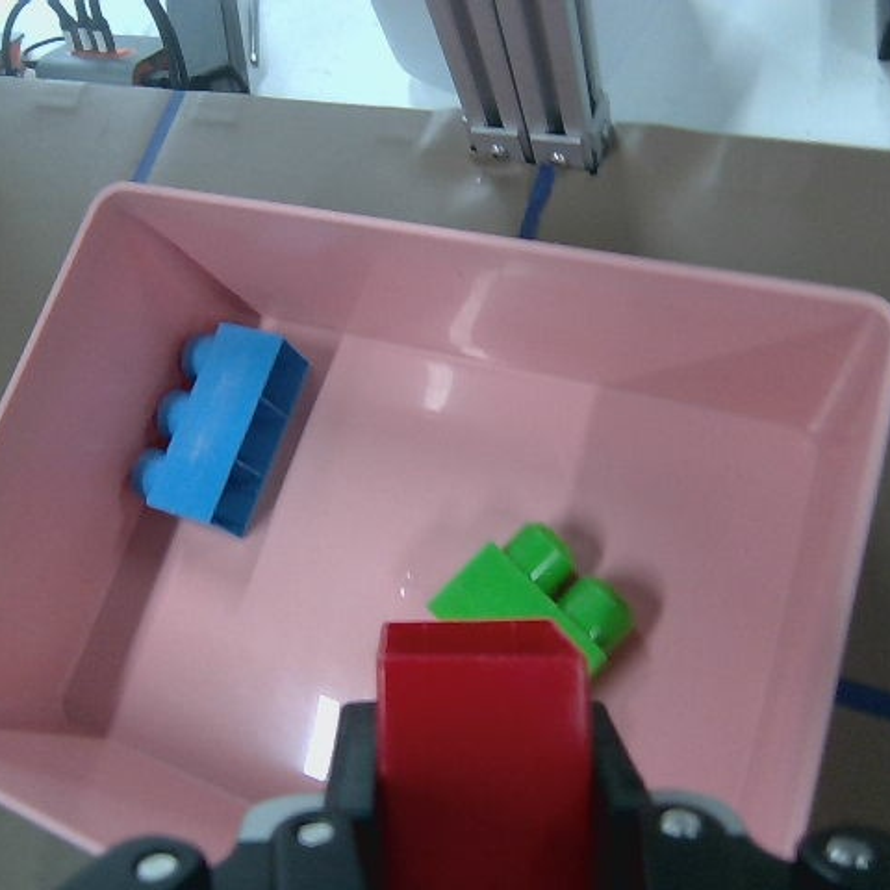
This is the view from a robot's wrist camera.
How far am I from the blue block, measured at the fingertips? The separation between the fingertips and the blue block measures 26.9 cm.
